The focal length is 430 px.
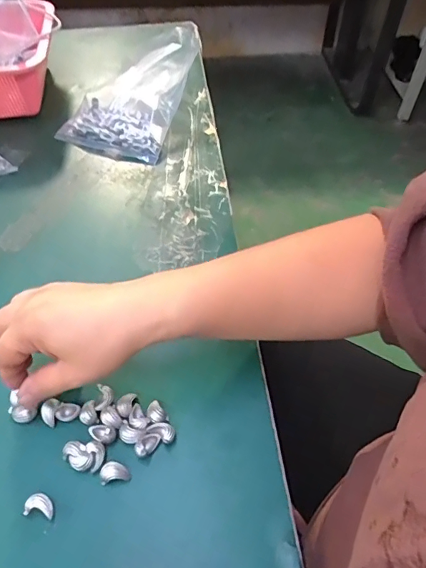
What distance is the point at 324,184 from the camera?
64.70 inches

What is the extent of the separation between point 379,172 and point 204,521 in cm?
163.9

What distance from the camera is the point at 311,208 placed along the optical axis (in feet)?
5.34

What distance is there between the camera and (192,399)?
1.096 feet

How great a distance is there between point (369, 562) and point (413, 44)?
2.22m

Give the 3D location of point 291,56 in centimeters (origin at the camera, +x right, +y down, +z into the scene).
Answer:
(36.6, -106.3, 203.1)

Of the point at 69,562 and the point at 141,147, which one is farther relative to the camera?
the point at 141,147

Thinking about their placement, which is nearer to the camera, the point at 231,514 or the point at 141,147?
the point at 231,514

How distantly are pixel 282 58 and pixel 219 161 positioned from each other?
1.82 metres

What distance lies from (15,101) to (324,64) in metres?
1.84

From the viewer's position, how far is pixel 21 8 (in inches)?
21.27

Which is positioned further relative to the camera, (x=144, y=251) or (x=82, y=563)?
(x=144, y=251)

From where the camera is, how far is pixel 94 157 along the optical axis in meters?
0.52

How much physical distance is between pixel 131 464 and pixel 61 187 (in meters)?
0.33

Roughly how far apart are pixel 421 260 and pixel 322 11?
1.85 m

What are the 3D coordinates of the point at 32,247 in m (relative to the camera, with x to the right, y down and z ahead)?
(-0.182, -0.036, 0.437)

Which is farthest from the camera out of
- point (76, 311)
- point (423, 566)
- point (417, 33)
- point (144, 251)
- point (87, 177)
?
point (417, 33)

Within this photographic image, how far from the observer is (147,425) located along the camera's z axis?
31.2 cm

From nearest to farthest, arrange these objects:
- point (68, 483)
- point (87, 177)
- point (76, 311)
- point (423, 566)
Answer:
1. point (423, 566)
2. point (76, 311)
3. point (68, 483)
4. point (87, 177)

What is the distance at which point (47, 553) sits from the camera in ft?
0.90

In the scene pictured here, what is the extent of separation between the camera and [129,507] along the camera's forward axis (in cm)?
28.9

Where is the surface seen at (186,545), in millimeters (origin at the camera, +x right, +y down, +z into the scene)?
(-17, 166, 275)

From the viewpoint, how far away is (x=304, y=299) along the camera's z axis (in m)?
0.30
